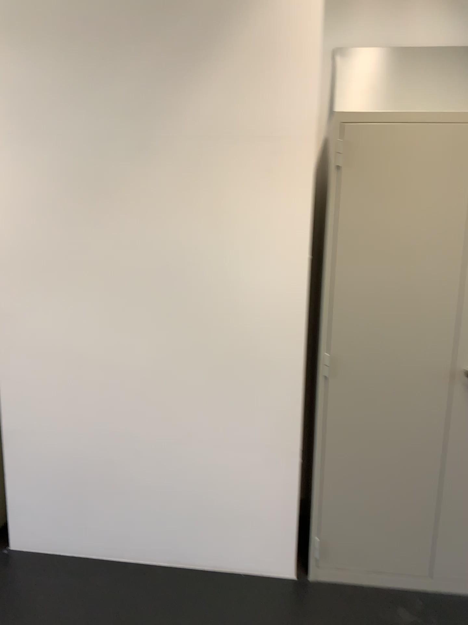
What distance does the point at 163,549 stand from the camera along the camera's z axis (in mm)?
2297

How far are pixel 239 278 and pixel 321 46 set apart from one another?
0.90 metres

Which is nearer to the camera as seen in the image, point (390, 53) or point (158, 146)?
point (158, 146)

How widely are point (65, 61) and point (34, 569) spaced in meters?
2.09

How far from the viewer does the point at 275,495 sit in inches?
86.1

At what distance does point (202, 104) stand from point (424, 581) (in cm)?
210

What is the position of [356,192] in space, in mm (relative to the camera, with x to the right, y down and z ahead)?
(450, -413, 1907)

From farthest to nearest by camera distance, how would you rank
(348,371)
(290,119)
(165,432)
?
(165,432) > (348,371) > (290,119)

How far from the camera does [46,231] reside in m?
2.10

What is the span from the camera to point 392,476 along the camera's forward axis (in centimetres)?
209

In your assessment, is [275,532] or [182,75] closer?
[182,75]

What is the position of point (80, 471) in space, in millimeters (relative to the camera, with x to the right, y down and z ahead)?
(-669, 725, 2281)

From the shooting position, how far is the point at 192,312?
2084mm

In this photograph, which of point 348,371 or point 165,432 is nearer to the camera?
point 348,371

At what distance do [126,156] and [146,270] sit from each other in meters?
0.45

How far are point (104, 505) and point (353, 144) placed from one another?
5.97 feet

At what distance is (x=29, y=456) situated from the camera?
90.7 inches

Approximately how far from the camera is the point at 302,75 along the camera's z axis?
6.12ft

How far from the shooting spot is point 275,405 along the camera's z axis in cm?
211

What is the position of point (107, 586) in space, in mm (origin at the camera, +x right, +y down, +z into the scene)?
(-522, 1162, 2160)

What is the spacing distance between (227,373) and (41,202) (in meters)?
1.01

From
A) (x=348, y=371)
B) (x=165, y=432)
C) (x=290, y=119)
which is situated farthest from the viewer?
(x=165, y=432)

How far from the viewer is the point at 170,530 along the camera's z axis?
2.28 m
